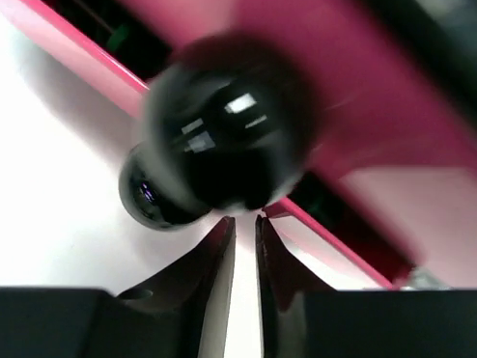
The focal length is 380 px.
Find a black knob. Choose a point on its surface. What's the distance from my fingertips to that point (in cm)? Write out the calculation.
Where the fingertips would meet: at (244, 226), depth: about 14.9 cm
Black knob: at (227, 130), depth: about 8.2 cm
Ahead = object depth - fingertip depth = 8.2 - 14.9 = -6.7 cm
Right of the fingertips: about -0.1 cm
Down from the fingertips: about -2.8 cm
Total distance = sqrt(ahead^2 + right^2 + down^2) = sqrt((-6.7)^2 + (-0.1)^2 + (-2.8)^2) = 7.3 cm
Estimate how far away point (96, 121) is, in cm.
19.7
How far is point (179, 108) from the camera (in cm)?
8.4
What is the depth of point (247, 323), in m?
0.22
